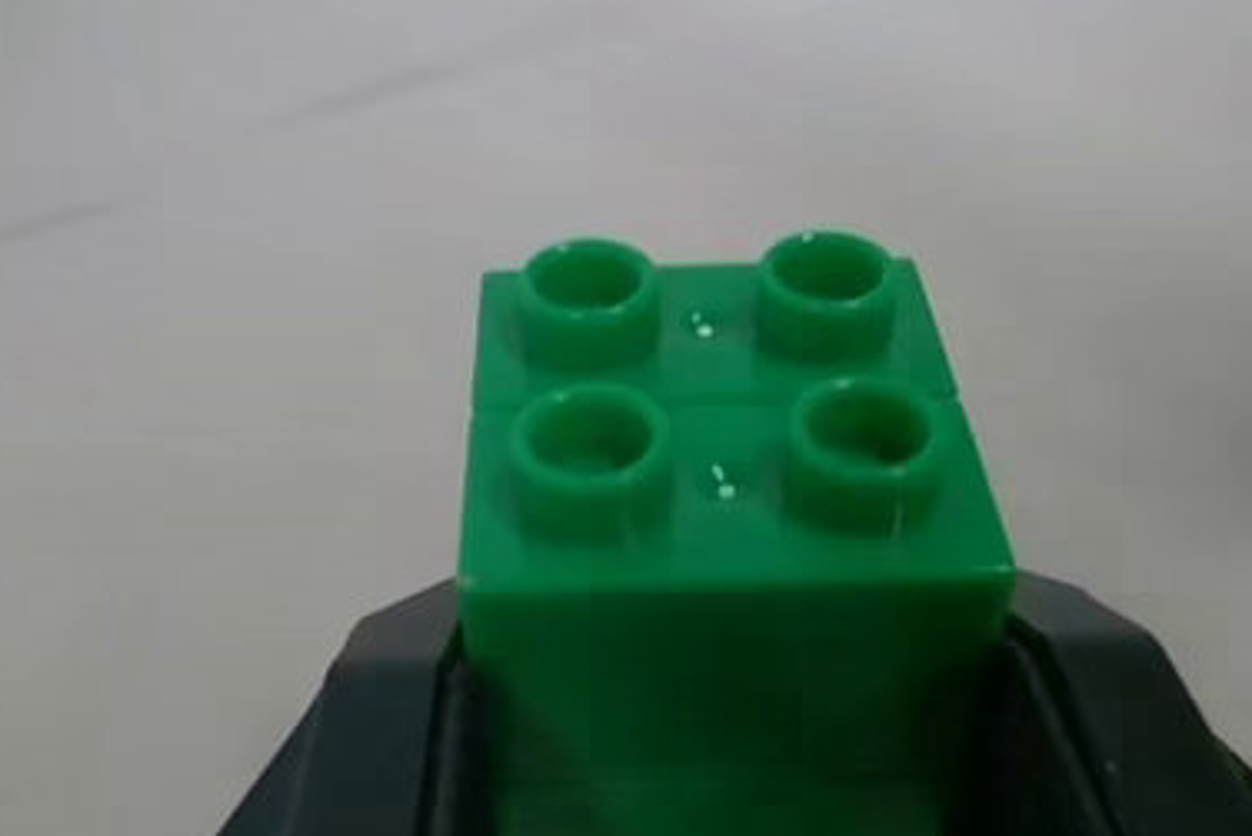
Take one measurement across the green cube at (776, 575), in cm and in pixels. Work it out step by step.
Physical size ≈ 3.2 cm
Edge pixels: (460, 585), (1009, 569)
Size in pixels = √((1009 − 460)² + (585 − 569)²) = 549 px
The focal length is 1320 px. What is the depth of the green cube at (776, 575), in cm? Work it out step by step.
Distance from the camera = focal length × physical size / size in pixels = 1320 × 3.2 / 549 = 7.7 cm
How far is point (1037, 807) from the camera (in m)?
0.073
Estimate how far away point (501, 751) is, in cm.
8.6
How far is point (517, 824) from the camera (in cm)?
9.2
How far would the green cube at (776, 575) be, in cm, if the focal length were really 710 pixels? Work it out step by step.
Distance from the camera = focal length × physical size / size in pixels = 710 × 3.2 / 549 = 4.1 cm
